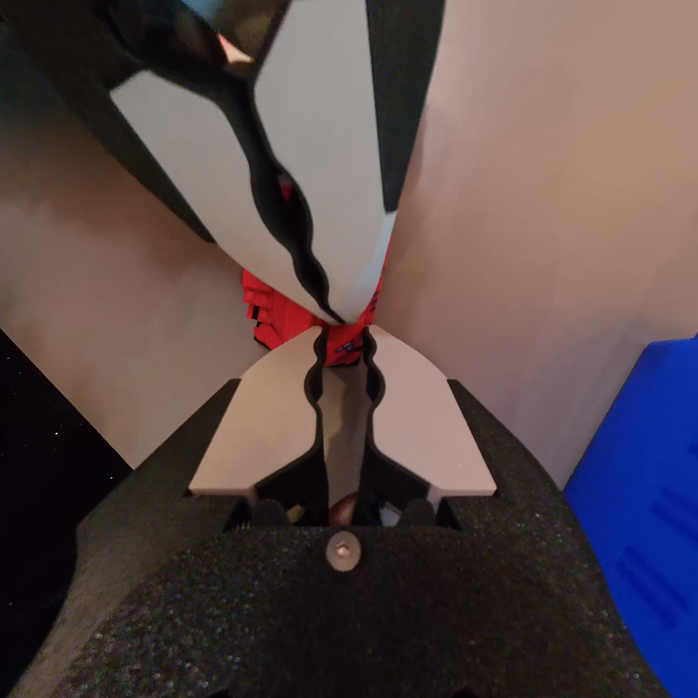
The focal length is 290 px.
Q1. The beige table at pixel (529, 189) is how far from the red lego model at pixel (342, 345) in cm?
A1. 12.5 centimetres

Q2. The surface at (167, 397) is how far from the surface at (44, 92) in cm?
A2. 21.9 centimetres

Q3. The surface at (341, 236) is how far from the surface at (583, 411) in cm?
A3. 15.3 centimetres

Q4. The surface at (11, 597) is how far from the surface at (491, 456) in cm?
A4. 36.0 centimetres

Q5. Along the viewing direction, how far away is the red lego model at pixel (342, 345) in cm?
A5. 14.5 centimetres

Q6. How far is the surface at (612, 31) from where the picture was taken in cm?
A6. 14.0 centimetres

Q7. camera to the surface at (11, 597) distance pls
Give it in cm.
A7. 21.9 centimetres

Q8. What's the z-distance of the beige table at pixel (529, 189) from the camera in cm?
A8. 15.0 centimetres

